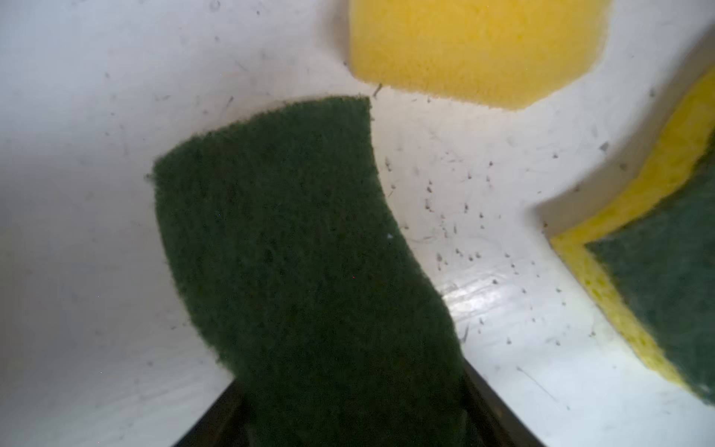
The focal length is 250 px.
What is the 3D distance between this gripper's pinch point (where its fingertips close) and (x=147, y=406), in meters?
0.083

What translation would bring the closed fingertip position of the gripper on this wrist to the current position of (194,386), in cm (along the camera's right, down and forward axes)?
(-6.2, 1.1, 0.4)

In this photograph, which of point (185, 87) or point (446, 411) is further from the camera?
point (185, 87)

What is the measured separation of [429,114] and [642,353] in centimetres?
11.1

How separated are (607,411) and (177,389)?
0.546ft

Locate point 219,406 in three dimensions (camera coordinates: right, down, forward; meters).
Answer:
(-0.037, 0.048, 0.068)

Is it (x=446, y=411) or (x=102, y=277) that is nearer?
(x=446, y=411)

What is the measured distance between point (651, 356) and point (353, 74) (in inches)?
5.47

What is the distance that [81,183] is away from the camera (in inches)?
3.74

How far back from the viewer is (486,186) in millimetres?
93

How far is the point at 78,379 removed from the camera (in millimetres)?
98

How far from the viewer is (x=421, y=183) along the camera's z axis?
0.306ft

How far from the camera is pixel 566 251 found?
0.286 feet

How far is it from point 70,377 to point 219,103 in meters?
0.116

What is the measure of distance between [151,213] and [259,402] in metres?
0.076

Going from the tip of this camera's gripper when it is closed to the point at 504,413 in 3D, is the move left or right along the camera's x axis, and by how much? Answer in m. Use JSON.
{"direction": "right", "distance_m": 0.039}

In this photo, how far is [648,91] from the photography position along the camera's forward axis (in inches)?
3.58

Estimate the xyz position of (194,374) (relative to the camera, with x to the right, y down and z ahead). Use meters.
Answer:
(-0.063, 0.057, 0.098)

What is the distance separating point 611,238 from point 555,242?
0.017 meters

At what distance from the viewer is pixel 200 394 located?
3.86 inches

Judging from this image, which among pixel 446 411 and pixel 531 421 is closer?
pixel 446 411

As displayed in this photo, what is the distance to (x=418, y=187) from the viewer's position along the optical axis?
0.093m

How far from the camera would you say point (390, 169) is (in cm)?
9.3

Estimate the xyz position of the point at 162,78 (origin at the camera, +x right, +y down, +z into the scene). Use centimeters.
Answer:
(-7.2, -4.8, 9.3)

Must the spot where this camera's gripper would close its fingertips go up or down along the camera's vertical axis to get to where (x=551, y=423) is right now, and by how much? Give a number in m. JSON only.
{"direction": "down", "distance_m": 0.023}
